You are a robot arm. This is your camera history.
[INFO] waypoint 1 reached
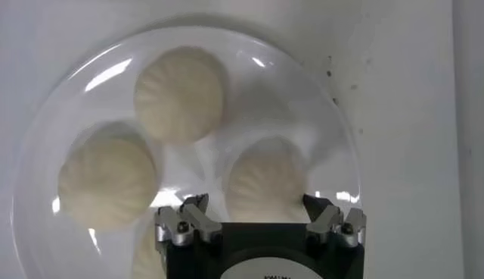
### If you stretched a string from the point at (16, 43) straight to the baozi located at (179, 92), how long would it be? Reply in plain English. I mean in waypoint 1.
roughly 16.7 cm

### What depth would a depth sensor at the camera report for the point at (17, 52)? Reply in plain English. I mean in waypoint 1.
Somewhere near 23.3 cm.

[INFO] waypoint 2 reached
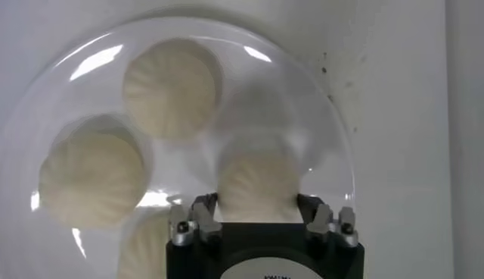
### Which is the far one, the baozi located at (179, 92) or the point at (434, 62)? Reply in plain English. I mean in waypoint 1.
The point at (434, 62), I'd say.

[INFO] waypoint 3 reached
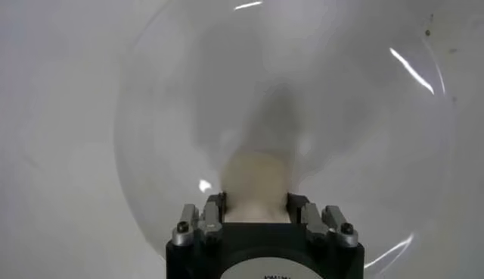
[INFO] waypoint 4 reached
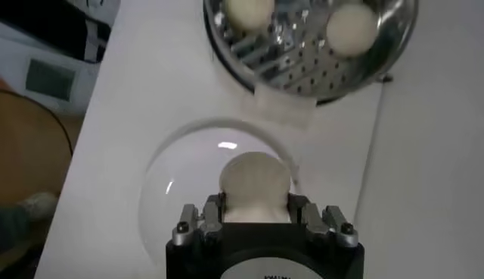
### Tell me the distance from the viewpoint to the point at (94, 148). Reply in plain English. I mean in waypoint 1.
Close to 21.8 cm.

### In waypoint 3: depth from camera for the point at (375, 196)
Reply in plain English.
Depth: 25.1 cm.

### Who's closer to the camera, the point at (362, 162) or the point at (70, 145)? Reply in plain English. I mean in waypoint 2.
The point at (70, 145).

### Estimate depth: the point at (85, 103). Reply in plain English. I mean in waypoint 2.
Close to 21.5 cm.

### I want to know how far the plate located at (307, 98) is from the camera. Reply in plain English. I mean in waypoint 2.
The plate located at (307, 98) sits about 24.0 cm away.

